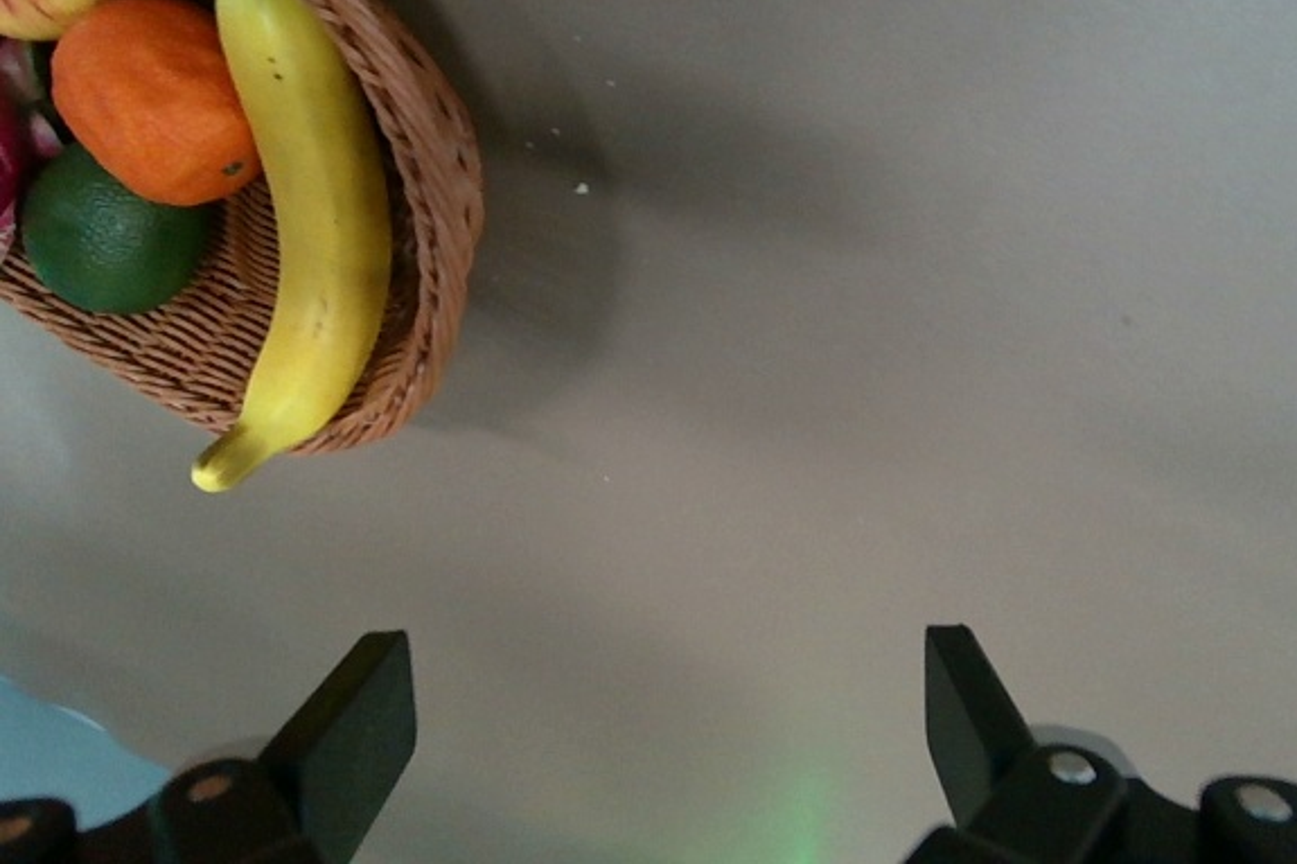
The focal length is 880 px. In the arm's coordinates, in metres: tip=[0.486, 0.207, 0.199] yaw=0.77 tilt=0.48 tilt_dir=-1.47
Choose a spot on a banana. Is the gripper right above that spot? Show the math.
Banana: pixel (305, 222)
Going straight down, the gripper lands at: (853, 245)
Offset right in the image ≈ -0.201 m
Offset up in the image ≈ 0.010 m
Image right, in the arm's axes = (cos(yaw), sin(yaw)) = (cos(0.77), sin(0.77)) = (0.718, 0.696)
Image up, in the arm's axes = (-sin(yaw), cos(yaw)) = (-0.696, 0.718)
Move = offset right · image right + offset up · image up = -0.201 · (0.718, 0.696) + 0.010 · (-0.696, 0.718) = (-0.151, -0.133) m
Target = tip + move = (0.486, 0.207) + (-0.151, -0.133) = (0.335, 0.074) m
Distance to move = √((-0.151)² + (-0.133)²) = 0.201 m
Lined up (within 0.02 m)? 0.201 ≥ 0.02, so no
